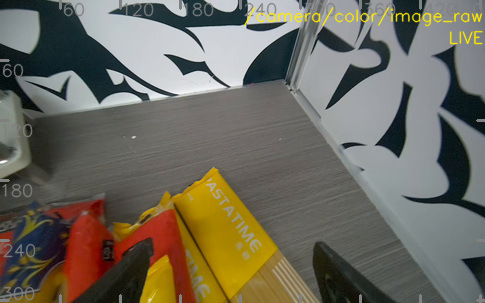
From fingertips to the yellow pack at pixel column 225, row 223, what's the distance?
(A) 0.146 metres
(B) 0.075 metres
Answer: (A) 0.146 metres
